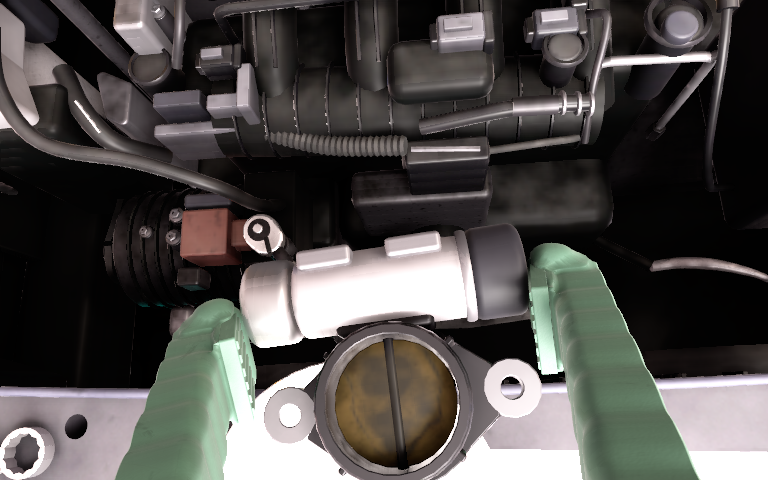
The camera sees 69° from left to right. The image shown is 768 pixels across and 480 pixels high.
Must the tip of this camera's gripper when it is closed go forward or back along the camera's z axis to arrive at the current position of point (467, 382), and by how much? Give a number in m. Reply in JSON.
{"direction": "back", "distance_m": 0.025}

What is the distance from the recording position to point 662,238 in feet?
2.88

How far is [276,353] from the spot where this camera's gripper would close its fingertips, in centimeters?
70.0

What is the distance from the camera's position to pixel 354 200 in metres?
0.50

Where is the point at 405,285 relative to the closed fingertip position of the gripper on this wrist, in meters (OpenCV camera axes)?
(0.007, -0.015, -0.015)

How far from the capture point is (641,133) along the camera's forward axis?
0.58 metres

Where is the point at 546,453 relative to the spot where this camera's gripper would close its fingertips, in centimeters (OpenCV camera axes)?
(8.4, 7.9, 6.3)

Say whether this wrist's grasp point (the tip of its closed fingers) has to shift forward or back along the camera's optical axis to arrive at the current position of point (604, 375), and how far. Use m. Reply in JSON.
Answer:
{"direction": "back", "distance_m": 0.104}

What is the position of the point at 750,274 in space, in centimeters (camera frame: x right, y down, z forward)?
(41.5, 3.9, 63.5)

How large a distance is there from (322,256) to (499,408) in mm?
95

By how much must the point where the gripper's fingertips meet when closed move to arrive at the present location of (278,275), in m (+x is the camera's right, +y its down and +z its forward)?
(-0.044, -0.019, -0.007)

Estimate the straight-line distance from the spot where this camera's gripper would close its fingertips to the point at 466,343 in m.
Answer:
0.66

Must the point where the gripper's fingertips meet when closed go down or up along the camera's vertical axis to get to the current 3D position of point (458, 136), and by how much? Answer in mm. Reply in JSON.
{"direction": "up", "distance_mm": 112}

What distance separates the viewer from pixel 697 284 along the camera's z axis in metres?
0.85

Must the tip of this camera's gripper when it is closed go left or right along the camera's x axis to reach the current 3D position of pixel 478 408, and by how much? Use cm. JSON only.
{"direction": "right", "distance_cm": 3.7}

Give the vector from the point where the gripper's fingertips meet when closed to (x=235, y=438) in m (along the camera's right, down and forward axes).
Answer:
(-0.079, 0.070, 0.059)

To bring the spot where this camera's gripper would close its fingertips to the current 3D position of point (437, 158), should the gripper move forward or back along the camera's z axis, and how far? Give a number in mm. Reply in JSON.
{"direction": "forward", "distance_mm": 190}

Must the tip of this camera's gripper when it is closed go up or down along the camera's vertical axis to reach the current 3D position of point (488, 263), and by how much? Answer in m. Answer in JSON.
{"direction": "up", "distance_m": 0.024}

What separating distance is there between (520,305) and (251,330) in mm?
106

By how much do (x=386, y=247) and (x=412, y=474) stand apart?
3.28 inches
